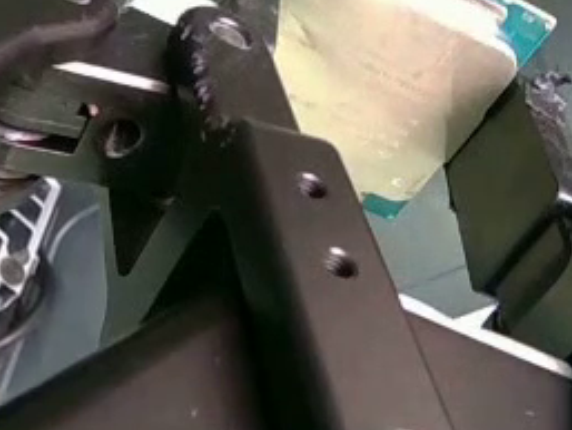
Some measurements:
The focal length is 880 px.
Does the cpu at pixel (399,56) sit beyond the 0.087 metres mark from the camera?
yes
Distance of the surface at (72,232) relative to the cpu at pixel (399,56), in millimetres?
About 274 millimetres apart.
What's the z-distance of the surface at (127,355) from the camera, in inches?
Around 2.9 inches.
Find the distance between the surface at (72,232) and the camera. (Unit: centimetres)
It's about 38.9 centimetres away.
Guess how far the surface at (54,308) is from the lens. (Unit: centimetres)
Roughly 35.3 centimetres.
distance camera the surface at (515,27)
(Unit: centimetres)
It's about 14.2 centimetres away.
